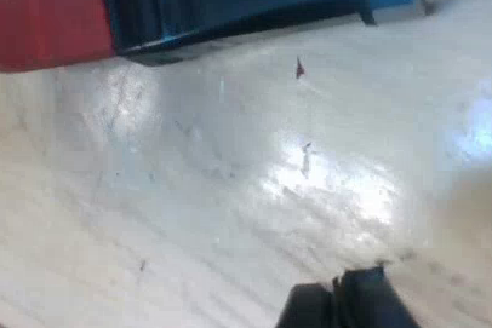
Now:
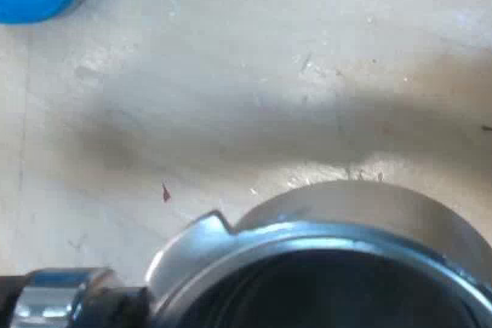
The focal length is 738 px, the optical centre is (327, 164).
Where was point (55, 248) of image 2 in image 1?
[158, 126]
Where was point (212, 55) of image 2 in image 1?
out of view
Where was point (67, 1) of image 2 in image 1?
out of view
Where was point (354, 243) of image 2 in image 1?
out of view
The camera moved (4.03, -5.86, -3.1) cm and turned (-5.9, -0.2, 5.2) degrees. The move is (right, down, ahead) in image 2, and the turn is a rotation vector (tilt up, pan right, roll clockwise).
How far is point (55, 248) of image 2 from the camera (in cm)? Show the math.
Match in image 1: (158, 126)
Lens distortion: small
With the camera's turn undone = (158, 126) rotated by (5.9, 0.2, -5.2) degrees = (153, 65)
Parallax in y = 65 - 248 = -183 px
Pixels from centre = 65 - 164 = -99 px
Depth = (focal length * move down - pixels from centre * move ahead) / parallax = (738 * (-5.86) - (-99) * (-3.1)) / (-183) = (-4324.68 - 306.9) / (-183) = -4631.58 / (-183) = 25.3 cm
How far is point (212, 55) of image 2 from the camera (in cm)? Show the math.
Match in image 1: out of view, so can't triangulate
Depth by eye ~ 21.7 cm
